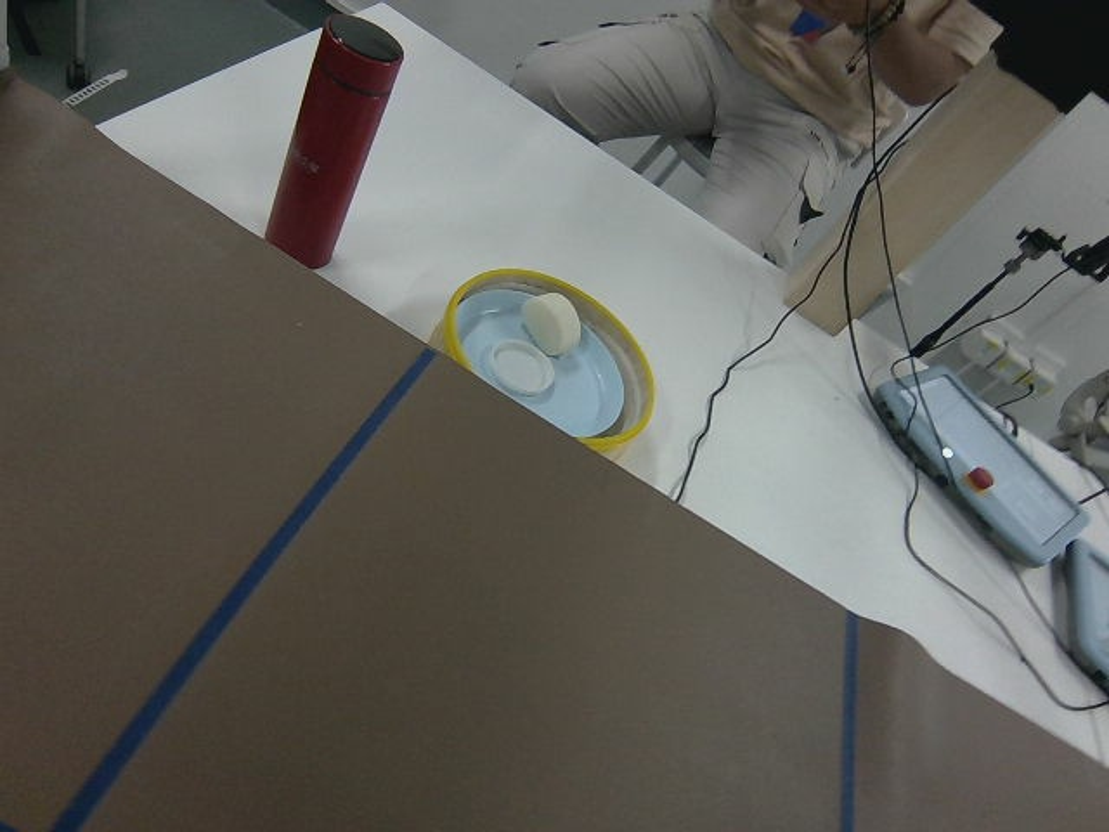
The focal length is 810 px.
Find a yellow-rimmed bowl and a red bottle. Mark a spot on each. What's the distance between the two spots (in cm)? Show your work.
Yellow-rimmed bowl: at (602, 429), depth ≈ 76.0 cm
Red bottle: at (338, 143), depth ≈ 66.2 cm
Gap in the image plane ≈ 32.4 cm
Depth gap = 76.0 − 66.2 = 9.8 cm
Total distance = √(gap in the image plane² + depth gap²) = √(32.4² + 9.8²) = 33.8 cm
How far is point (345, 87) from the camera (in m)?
0.625
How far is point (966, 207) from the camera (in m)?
1.010
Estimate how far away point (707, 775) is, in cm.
50.9
